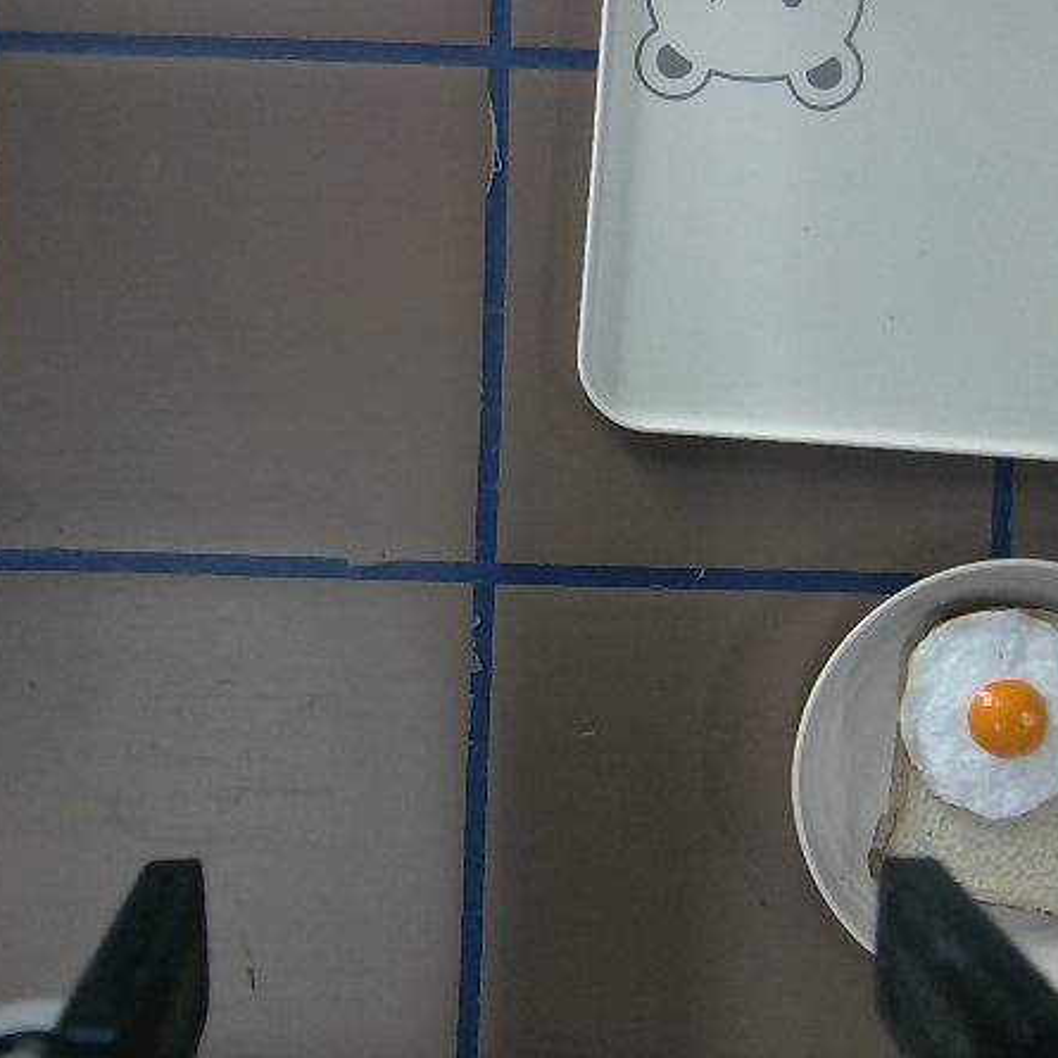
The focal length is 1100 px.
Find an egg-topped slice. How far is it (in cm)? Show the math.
Position in the image: (1002, 700)
Edges: (960, 806), (1039, 618)
Span in the image = √((1039 − 960)² + (806 − 618)²) = 204 px
Real span ≈ 9.1 cm
Distance = focal length × real span ÷ span in the image = 1100 × 9.1 ÷ 204 = 49.1 cm
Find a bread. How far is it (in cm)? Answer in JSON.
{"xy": [1044, 861], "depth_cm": 49.7}
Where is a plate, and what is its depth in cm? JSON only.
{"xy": [845, 747], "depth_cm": 50.6}
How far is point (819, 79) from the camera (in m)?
0.507
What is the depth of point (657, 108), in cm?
50.7
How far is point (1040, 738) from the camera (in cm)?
48.4
